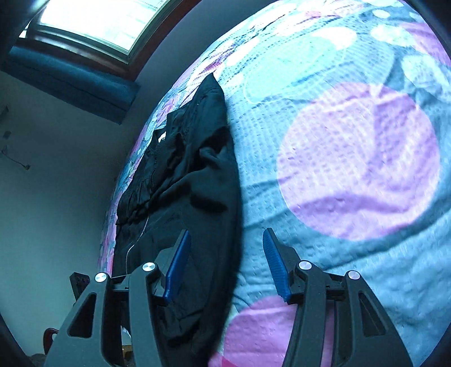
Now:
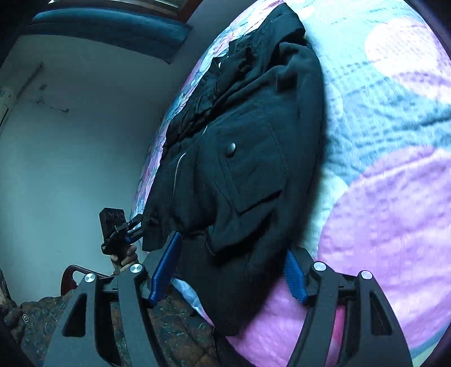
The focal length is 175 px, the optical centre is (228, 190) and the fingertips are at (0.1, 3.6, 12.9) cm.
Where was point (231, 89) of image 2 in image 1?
[162, 186]
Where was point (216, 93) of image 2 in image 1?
[151, 187]
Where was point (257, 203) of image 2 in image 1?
[189, 315]
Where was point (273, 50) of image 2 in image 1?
[194, 150]
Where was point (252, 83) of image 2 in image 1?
[177, 184]
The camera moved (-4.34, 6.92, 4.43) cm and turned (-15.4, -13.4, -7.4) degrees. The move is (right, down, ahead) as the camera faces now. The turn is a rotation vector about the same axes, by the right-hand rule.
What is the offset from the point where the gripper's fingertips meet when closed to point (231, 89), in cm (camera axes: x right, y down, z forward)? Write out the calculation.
In image 1: (162, 186)
Lens distortion: too large to triangulate
Estimated depth: about 25.0 cm
Right of the camera: about 0.6 cm
Down from the camera: about -16.5 cm
Offset = (right, down, depth) - fingertips = (0.6, -16.5, 25.0) - (0.1, 3.6, 12.9) = (0.5, -20.1, 12.1) cm
Would the fingertips close on that exact spot? no
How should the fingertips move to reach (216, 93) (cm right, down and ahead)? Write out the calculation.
In image 1: (151, 187)
Lens distortion: too large to triangulate
Estimated depth: about 28.5 cm
Right of the camera: about -2.2 cm
Down from the camera: about -17.8 cm
Offset = (right, down, depth) - fingertips = (-2.2, -17.8, 28.5) - (0.1, 3.6, 12.9) = (-2.3, -21.4, 15.6) cm
Would the fingertips close on that exact spot? no
